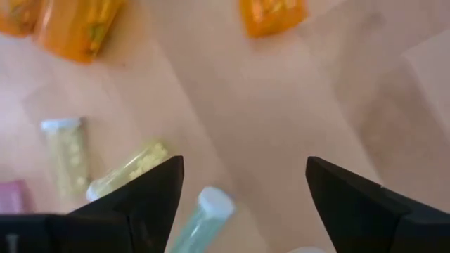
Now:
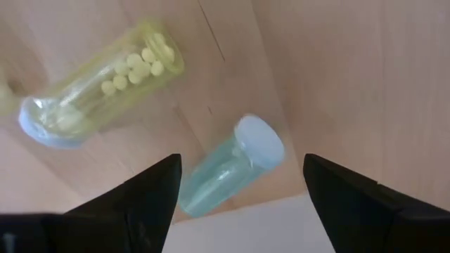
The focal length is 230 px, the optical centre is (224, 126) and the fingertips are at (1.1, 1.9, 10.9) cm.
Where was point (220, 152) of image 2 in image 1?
[191, 221]
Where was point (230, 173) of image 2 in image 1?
[199, 228]
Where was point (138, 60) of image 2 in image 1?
[148, 159]
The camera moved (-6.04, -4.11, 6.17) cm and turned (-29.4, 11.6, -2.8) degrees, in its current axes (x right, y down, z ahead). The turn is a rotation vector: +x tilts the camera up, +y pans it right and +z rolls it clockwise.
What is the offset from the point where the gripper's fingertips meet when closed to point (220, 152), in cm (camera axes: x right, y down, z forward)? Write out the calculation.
Match in image 1: (191, 221)
Lens distortion: small
Without the rotation = (191, 221) rotated by (29.4, -11.6, 2.8) degrees = (143, 96)
Shift in x = 143 − 220 = -77 px
Pixels from centre = 143 − 224 = -81 px
Depth = (focal length × move right − pixels from centre × move ahead) / shift = (230 × (-6.04) − (-81) × 6.17) / (-77) = (-1389.2 − (-499.77)) / (-77) = -889.43 / (-77) = 11.6 cm
Right of the camera = (x − centre x) × depth / focal length = (220 − 224) × 11.6 / 230 = -0.2 cm
Down from the camera = (y − centre y) × depth / focal length = (152 − 126) × 11.6 / 230 = 1.3 cm
From the fingertips = (right, down, depth) − fingertips = (-0.2, 1.3, 11.6) − (1.1, 1.9, 10.9) = (-1.3, -0.6, 0.7) cm
If I closed now, would that point be between the fingertips? maybe
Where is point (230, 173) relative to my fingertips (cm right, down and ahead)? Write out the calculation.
Match in image 1: (199, 228)
Lens distortion: small
Without the rotation = (199, 228) rotated by (29.4, -11.6, 2.8) degrees = (151, 103)
Shift in x = 151 − 230 = -79 px
Pixels from centre = 151 − 224 = -73 px
Depth = (focal length × move right − pixels from centre × move ahead) / shift = (230 × (-6.04) − (-73) × 6.17) / (-79) = (-1389.2 − (-450.41)) / (-79) = -938.79 / (-79) = 11.9 cm
Right of the camera = (x − centre x) × depth / focal length = (230 − 224) × 11.9 / 230 = 0.3 cm
Down from the camera = (y − centre y) × depth / focal length = (173 − 126) × 11.9 / 230 = 2.4 cm
From the fingertips = (right, down, depth) − fingertips = (0.3, 2.4, 11.9) − (1.1, 1.9, 10.9) = (-0.8, 0.5, 1.0) cm
If I closed now, would that point be between the fingertips? maybe
